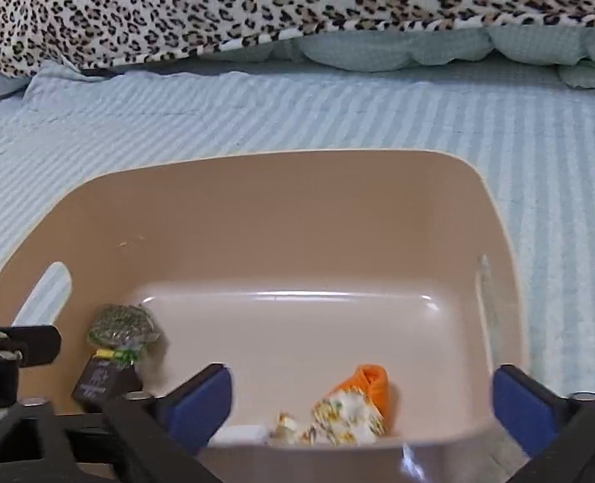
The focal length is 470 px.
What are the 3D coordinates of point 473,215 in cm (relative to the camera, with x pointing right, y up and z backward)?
(10.2, 1.6, -26.6)

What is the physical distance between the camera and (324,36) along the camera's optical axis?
665 mm

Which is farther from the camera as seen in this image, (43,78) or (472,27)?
(43,78)

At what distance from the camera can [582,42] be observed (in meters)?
0.549

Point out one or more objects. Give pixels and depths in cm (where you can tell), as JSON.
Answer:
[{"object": "green packet", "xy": [123, 325], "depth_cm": 33.7}, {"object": "small black box", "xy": [105, 381], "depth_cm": 29.4}, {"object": "beige plastic bin", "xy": [269, 189], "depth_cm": 32.8}, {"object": "white box", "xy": [240, 433]}]

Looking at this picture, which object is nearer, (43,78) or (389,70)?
(389,70)

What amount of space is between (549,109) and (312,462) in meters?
0.537

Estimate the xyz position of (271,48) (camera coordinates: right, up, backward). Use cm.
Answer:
(-4.8, 30.2, -71.4)

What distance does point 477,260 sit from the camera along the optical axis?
0.873ft

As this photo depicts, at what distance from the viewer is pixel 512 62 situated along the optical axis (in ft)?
2.240

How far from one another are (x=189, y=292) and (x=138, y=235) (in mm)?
62

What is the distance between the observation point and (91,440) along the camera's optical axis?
8.3cm

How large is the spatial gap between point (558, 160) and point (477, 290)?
0.272 meters

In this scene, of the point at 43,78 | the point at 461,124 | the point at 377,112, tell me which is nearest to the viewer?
the point at 461,124

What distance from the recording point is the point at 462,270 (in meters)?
0.295

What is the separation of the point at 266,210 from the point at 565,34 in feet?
1.669

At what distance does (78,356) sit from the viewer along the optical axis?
329 mm

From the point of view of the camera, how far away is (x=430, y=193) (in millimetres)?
299
